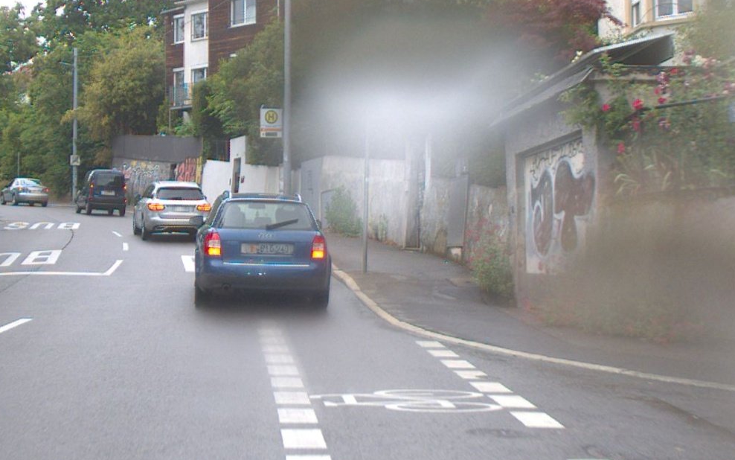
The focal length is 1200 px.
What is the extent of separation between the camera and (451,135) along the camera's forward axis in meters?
24.0

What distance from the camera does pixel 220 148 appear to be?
52.8 metres

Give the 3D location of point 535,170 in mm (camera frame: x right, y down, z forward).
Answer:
(2465, -847, 17909)

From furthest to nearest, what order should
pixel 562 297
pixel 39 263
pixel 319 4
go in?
1. pixel 319 4
2. pixel 39 263
3. pixel 562 297

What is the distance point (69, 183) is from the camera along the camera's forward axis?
72.7 meters

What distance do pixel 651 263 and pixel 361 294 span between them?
569cm

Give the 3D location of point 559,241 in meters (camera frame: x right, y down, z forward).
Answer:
(2.61, 0.14, 16.68)

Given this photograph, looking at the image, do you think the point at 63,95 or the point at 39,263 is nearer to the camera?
the point at 39,263

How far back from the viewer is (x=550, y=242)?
1703 cm

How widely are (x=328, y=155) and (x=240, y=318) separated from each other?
2255 cm

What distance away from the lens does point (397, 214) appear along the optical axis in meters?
28.0

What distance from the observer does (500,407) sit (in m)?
8.32

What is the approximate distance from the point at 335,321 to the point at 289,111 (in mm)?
25533

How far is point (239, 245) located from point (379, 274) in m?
6.12

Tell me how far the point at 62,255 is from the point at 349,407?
55.7 ft

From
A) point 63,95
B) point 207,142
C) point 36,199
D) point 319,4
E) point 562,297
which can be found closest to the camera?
point 562,297

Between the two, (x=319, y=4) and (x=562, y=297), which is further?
(x=319, y=4)

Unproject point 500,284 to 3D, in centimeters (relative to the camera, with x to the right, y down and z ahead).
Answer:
(202, 78, 1862)

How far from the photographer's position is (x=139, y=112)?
219ft

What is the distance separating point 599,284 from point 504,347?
1607 millimetres

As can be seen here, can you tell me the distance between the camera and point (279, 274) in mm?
14232

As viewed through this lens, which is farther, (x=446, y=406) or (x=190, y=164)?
(x=190, y=164)

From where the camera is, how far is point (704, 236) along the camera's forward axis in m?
12.4
